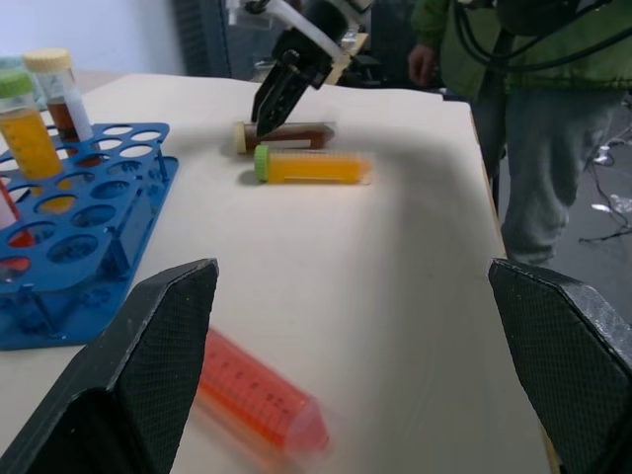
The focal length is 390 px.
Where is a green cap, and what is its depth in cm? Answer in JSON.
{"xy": [16, 84], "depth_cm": 26.0}
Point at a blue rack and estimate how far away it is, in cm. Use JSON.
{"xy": [64, 283], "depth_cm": 20.3}
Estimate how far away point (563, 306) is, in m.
0.071
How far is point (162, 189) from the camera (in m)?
0.356
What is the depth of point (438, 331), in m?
0.228
